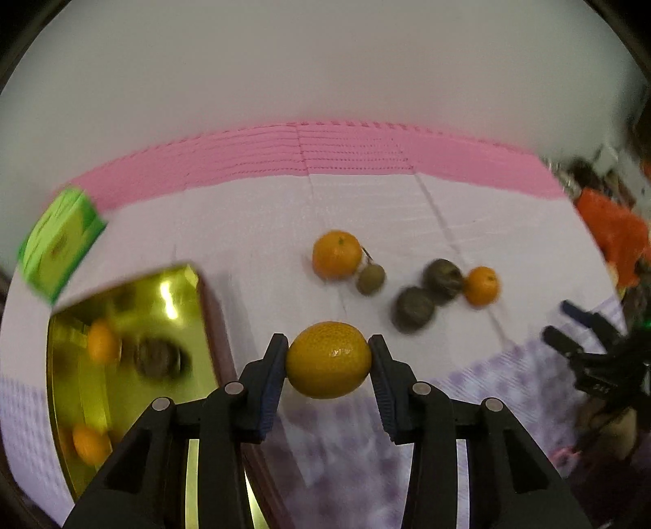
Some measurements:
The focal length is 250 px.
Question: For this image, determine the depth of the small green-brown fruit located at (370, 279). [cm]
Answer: ~21.8 centimetres

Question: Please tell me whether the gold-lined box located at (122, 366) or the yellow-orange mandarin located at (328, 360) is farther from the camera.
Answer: the gold-lined box

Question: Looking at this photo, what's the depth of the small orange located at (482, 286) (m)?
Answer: ~0.215 metres

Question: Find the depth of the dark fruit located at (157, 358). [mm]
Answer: ~156 millimetres

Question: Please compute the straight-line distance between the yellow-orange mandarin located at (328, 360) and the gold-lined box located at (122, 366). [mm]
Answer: ~211 millimetres

